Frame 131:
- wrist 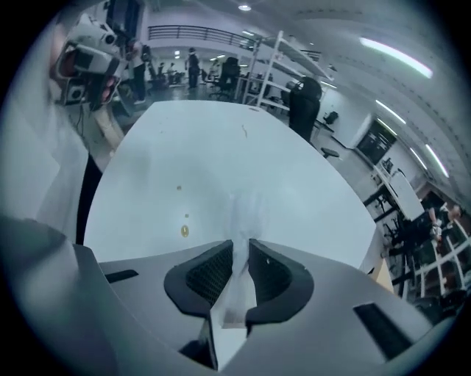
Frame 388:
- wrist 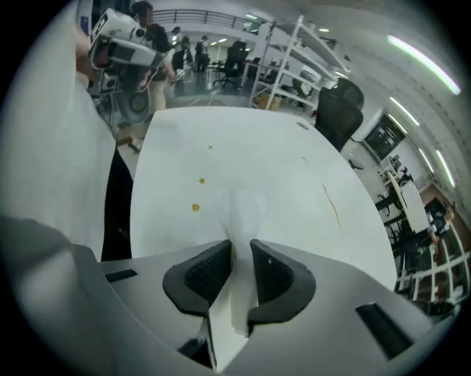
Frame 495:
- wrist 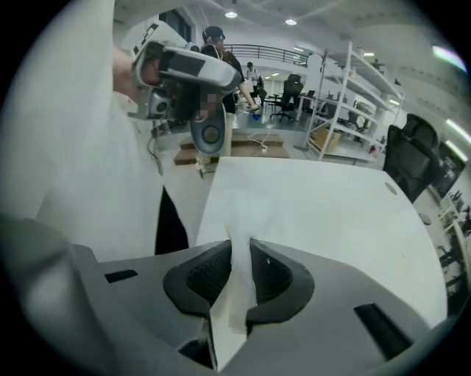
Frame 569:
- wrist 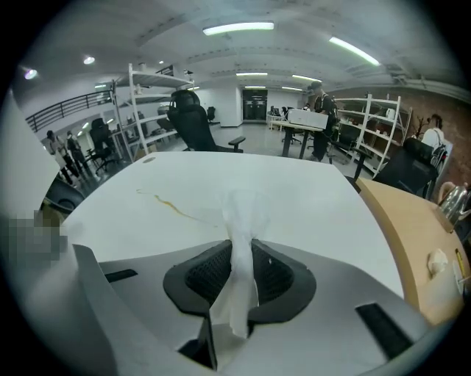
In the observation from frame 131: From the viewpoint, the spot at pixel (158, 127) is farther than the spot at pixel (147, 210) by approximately 12.2 cm.
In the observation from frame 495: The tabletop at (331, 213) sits 14.3 cm from the camera.
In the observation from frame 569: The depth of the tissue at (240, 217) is 14.0 cm.
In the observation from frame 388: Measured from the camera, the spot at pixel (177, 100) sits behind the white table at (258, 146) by 135.4 cm.
